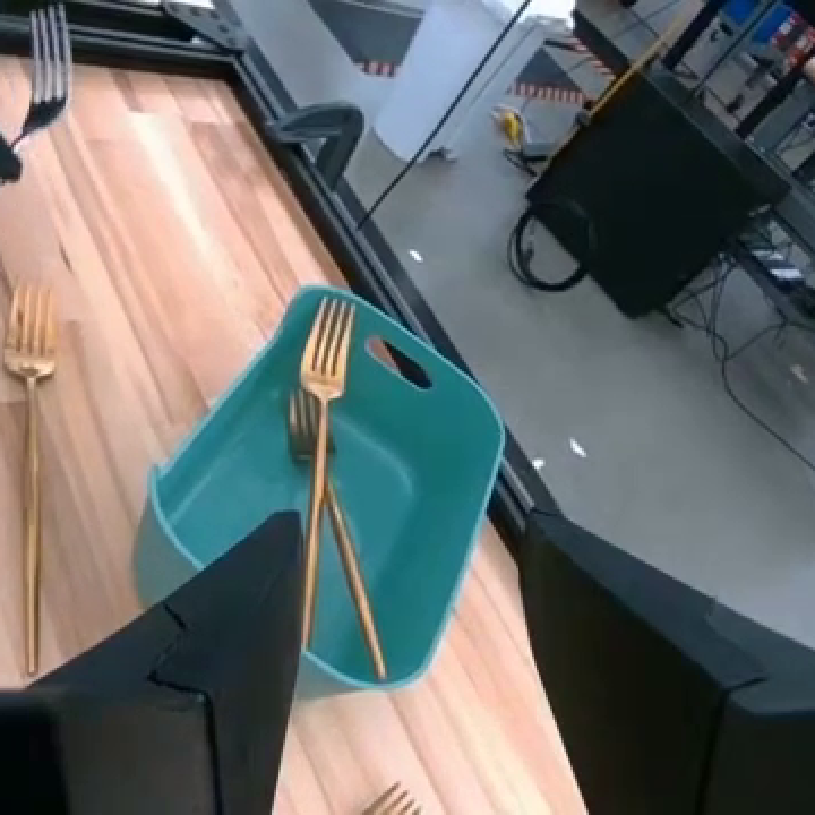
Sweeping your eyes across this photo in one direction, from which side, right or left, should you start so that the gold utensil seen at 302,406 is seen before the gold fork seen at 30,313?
Right
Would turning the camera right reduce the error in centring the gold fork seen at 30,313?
No
